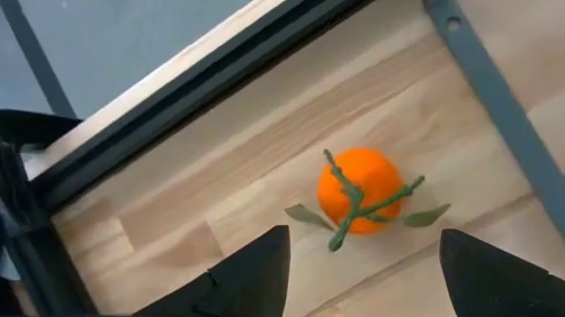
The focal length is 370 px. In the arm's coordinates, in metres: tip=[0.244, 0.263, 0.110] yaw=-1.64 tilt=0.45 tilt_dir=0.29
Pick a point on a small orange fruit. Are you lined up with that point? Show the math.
Small orange fruit: at (357, 189)
Going straight down, the gripper lands at: (379, 227)
Offset right in the picture ≈ -0.009 m
Offset up in the picture ≈ 0.018 m
Picture right, in the arm's axes = (cos(yaw), sin(yaw)) = (cos(-1.64), sin(-1.64)) = (-0.069, -0.998)
Picture up, in the arm's axes = (-sin(yaw), cos(yaw)) = (0.998, -0.069)
Move = offset right × picture right + offset up × picture up = -0.009 × (-0.069, -0.998) + 0.018 × (0.998, -0.069) = (0.019, 0.008) m
Goal = tip + move = (0.244, 0.263) + (0.019, 0.008) = (0.263, 0.271) m
Distance to move = √(0.019² + 0.008²) = 0.021 m
Lined up (within 0.02 m)? 0.021 ≥ 0.02, so no
